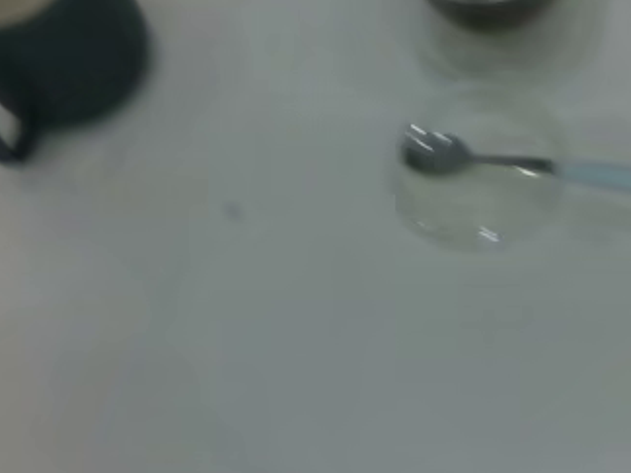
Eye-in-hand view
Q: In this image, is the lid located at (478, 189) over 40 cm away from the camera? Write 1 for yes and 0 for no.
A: 1
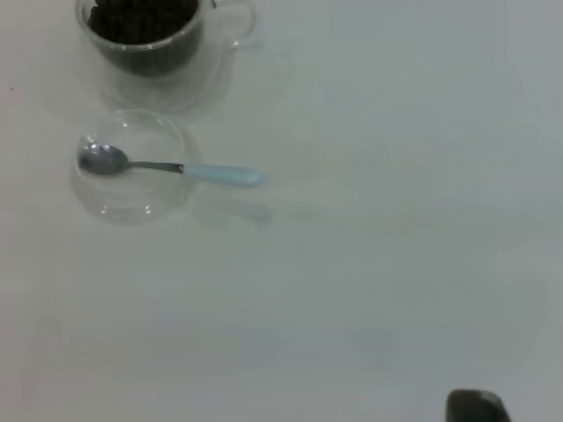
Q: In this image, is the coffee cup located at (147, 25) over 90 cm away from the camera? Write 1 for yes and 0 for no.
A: 0
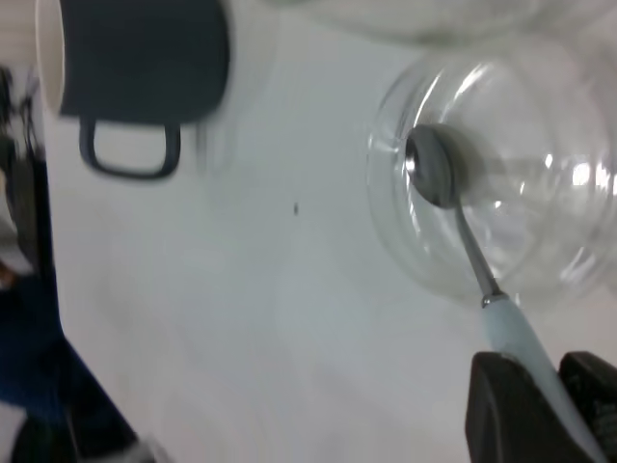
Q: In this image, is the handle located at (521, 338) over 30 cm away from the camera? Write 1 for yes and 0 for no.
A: 0
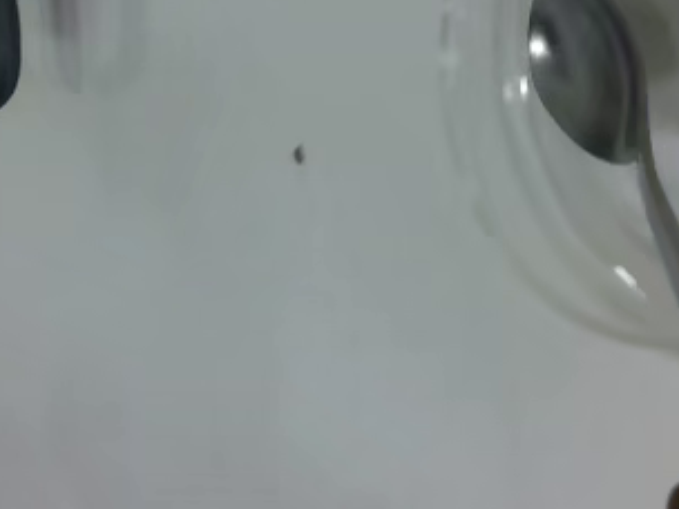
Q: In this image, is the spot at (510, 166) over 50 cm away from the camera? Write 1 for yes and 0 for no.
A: 0
